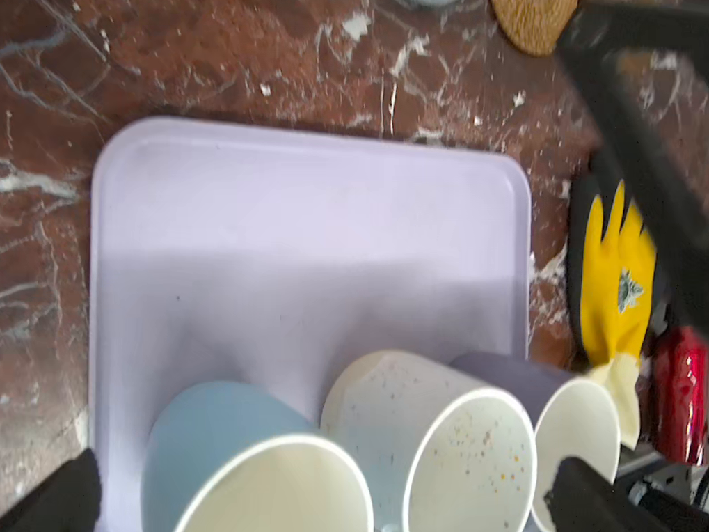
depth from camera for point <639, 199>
12 cm
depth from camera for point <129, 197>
23 cm
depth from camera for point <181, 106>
24 cm
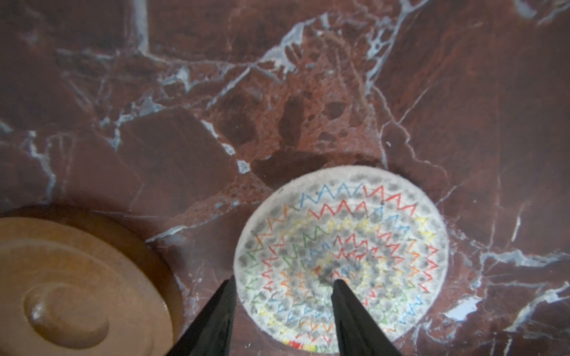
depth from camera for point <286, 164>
9 cm
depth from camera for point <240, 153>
9 cm
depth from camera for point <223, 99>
8 cm
